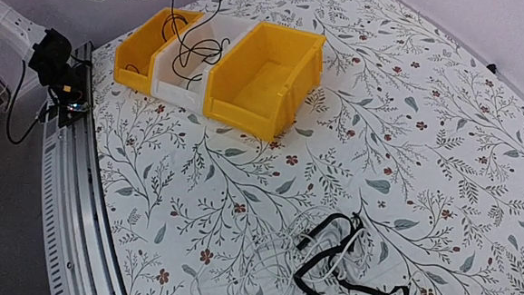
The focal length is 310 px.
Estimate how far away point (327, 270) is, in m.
0.337
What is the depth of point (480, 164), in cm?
38.9
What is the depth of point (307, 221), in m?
0.372
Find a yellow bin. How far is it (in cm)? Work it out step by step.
Position in the image: (263, 79)
Edge pixels: (222, 59), (307, 93)
Size in pixels = sqrt((307 - 222)^2 + (93 - 59)^2) = 92 px
True size: about 13.6 cm
Depth = focal length * true size / size in pixels = 310 * 13.6 / 92 = 45.8 cm
